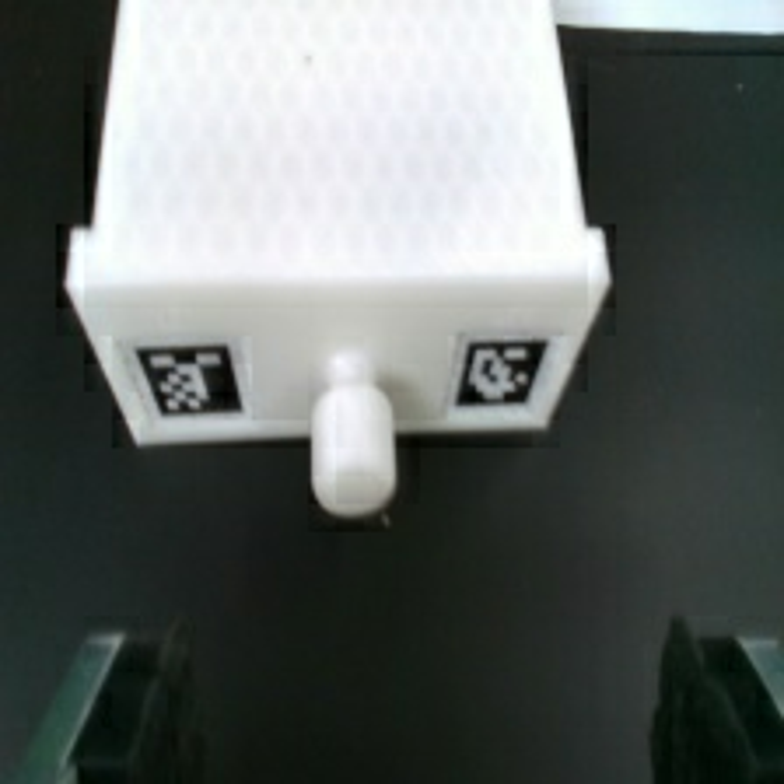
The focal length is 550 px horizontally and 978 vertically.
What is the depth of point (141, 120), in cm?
11.8
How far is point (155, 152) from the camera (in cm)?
11.6
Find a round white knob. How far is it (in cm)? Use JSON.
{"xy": [355, 474], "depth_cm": 11.9}
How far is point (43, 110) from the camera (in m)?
0.168
